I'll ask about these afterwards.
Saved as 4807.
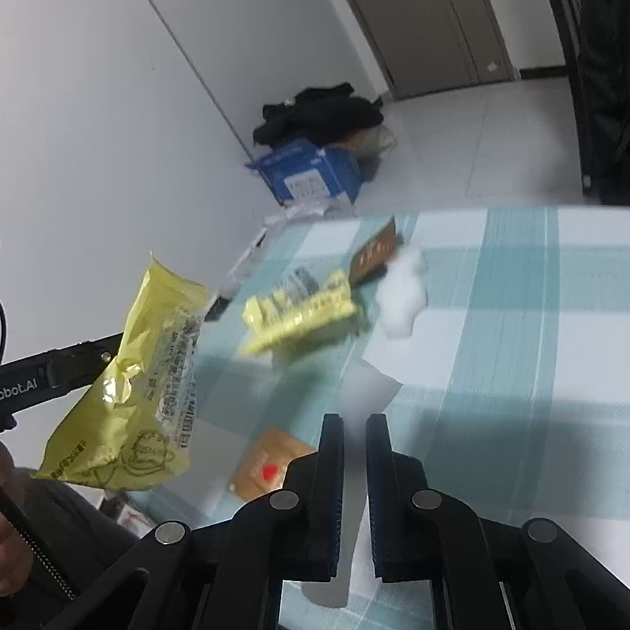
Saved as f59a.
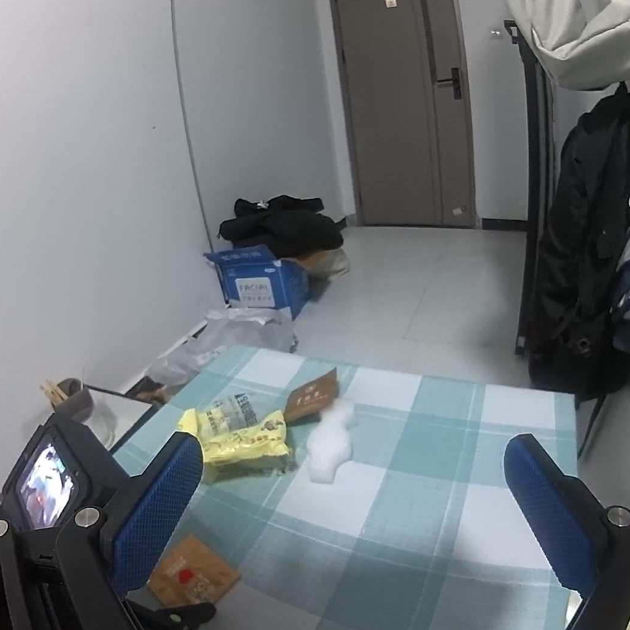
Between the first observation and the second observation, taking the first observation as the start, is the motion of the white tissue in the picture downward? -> yes
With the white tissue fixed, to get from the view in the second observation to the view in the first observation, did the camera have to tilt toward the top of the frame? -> no
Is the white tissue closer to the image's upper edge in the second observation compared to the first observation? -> no
